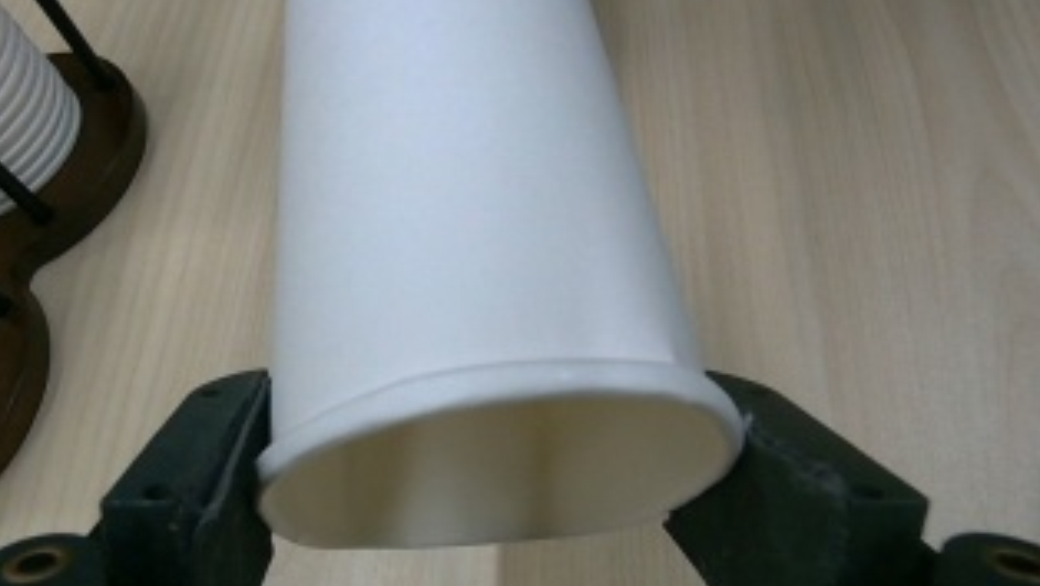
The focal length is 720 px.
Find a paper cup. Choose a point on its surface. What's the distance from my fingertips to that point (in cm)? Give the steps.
Where the fingertips would meet: pixel (478, 415), depth ≈ 11.4 cm
Paper cup: pixel (428, 163), depth ≈ 7.2 cm
Forward = object depth − fingertip depth = 7.2 − 11.4 = -4.2 cm
Right of the fingertips ≈ -0.8 cm
Down from the fingertips ≈ -2.8 cm
Straight-line distance = √(forward² + right² + down²) = √((-4.2)² + (-0.8)² + (-2.8)²) = 5.1 cm
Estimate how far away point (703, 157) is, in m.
0.220
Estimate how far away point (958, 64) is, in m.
0.215
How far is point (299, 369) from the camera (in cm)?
7.4
